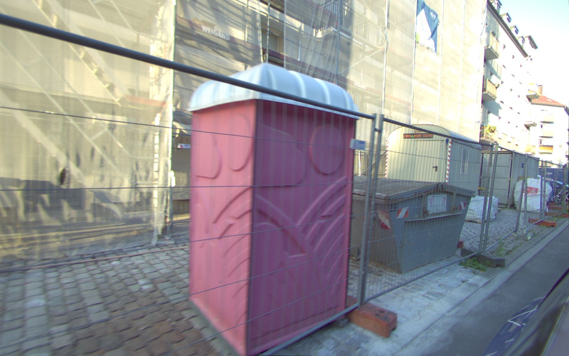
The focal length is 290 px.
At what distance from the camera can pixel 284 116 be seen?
2.37 meters

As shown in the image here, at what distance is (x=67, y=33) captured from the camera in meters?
1.15

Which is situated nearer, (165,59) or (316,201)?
(165,59)

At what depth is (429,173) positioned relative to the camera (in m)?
9.61

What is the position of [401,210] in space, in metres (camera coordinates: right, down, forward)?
(1.70, 0.48, 4.14)

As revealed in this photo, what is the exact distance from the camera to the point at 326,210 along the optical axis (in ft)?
16.7

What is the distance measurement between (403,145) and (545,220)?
4717 millimetres

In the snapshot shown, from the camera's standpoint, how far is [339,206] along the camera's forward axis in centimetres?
474

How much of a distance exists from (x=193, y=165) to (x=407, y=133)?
8996mm

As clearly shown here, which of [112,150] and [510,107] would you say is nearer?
[112,150]

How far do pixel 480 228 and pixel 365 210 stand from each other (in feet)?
17.9

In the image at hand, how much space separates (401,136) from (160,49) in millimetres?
10244

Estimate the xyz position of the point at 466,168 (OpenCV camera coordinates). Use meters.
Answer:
(6.41, -0.19, 10.16)

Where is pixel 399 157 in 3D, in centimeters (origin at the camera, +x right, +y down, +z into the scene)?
(419, -58, 1036)

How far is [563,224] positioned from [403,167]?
514cm

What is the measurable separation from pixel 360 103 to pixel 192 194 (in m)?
1.84

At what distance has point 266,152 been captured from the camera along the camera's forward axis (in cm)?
217

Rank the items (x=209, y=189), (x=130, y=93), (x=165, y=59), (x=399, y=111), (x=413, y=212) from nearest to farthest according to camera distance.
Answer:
(x=165, y=59)
(x=209, y=189)
(x=413, y=212)
(x=130, y=93)
(x=399, y=111)

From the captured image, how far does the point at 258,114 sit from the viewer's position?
2203 mm

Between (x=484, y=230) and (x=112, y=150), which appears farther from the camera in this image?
(x=484, y=230)

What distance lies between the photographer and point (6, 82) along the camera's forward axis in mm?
5815

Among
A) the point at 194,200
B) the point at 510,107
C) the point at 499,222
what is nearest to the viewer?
the point at 194,200

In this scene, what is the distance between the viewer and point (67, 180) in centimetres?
437
